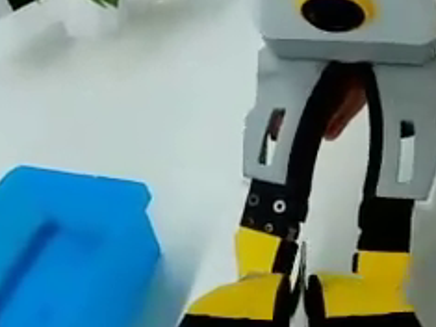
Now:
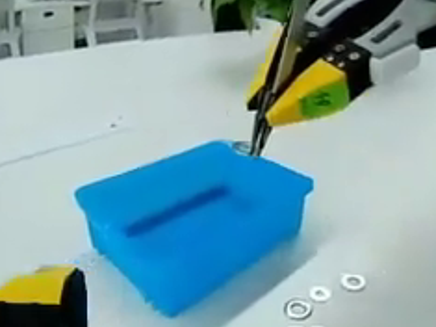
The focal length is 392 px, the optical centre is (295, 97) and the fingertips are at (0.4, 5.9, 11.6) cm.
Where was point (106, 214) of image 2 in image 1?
out of view
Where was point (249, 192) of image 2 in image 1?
[82, 221]
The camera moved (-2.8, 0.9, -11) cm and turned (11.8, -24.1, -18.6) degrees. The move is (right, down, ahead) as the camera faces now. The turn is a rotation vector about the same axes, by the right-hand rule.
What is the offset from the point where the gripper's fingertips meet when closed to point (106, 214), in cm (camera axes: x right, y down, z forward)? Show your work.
In image 1: out of view, so can't triangulate
Depth by eye ≈ 28.8 cm
Right of the camera ≈ -15.7 cm
Down from the camera ≈ 9.7 cm
From the fingertips = (right, down, depth) − fingertips = (-15.7, 9.7, 28.8) − (0.4, 5.9, 11.6) = (-16.1, 3.8, 17.2) cm
Between the fingers? no
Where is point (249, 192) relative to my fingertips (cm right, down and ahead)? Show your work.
In image 1: (82, 221)
Lens distortion: significant, but it mostly cancels in the depth
Without the rotation = (82, 221) rotated by (-11.8, 24.1, 18.6) degrees = (218, 245)
Disparity in y = 245 − 192 = 53 px
Pixels from centre = 245 − 97 = 148 px
Depth = (focal length × move down − pixels from centre × move ahead) ÷ disparity = (392 × 0.9 − 148 × (-11)) ÷ 53 = (352.8 − (-1628)) ÷ 53 = 1980.8 ÷ 53 = 37.4 cm
Right of the camera ≈ -4.5 cm
Down from the camera ≈ 9.3 cm
From the fingertips = (right, down, depth) − fingertips = (-4.5, 9.3, 37.4) − (0.4, 5.9, 11.6) = (-4.9, 3.4, 25.8) cm
Between the fingers? no
